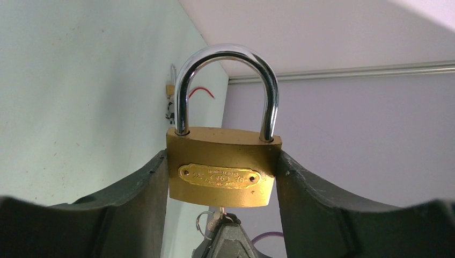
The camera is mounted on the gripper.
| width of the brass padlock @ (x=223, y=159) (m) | 0.055 |
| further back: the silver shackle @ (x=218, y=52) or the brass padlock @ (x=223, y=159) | brass padlock |
